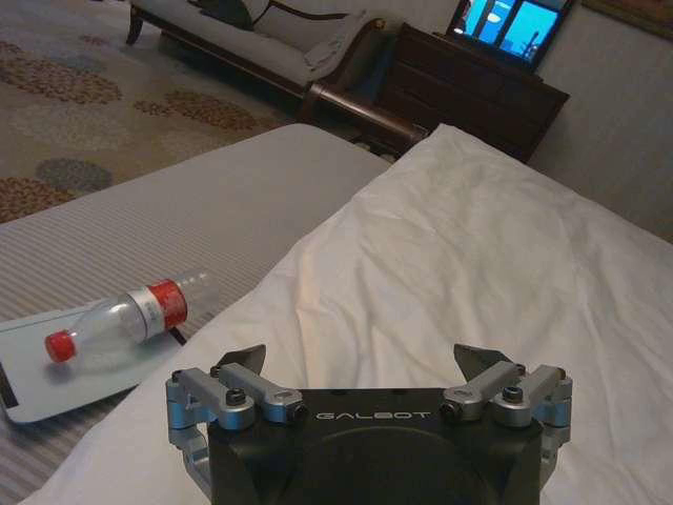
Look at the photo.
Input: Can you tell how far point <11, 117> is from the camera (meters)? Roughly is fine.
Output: 1.68 meters.
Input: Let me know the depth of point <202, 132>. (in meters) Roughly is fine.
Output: 2.25 meters.
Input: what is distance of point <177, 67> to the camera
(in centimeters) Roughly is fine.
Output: 297 centimeters.
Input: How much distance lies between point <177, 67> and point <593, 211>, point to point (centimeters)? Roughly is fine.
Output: 289 centimeters.
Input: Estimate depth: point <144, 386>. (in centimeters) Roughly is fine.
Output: 31 centimeters.
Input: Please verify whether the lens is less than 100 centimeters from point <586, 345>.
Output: Yes.
